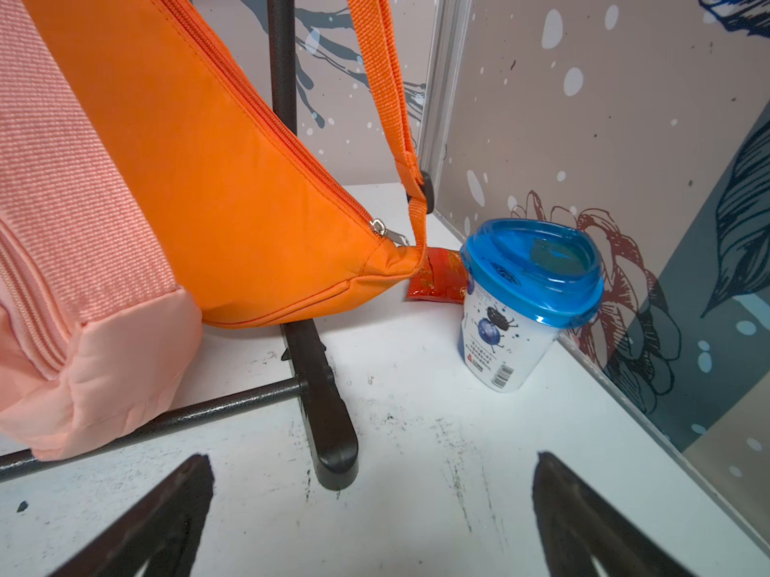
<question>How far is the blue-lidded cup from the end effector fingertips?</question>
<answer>16.3 cm.</answer>
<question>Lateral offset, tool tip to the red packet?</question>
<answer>7.0 cm right.</answer>
